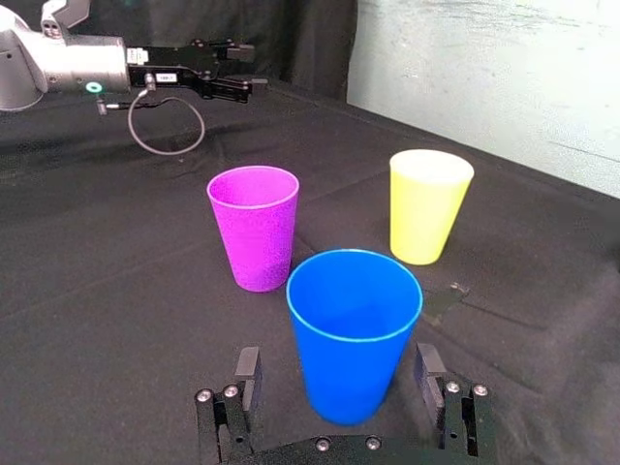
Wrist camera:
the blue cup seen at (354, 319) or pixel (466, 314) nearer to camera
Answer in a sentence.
The closer one is the blue cup seen at (354, 319).

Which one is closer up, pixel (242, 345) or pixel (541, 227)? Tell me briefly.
Closer: pixel (242, 345)

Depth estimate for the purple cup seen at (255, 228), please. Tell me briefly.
Around 25.2 centimetres.

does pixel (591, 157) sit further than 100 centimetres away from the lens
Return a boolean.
False

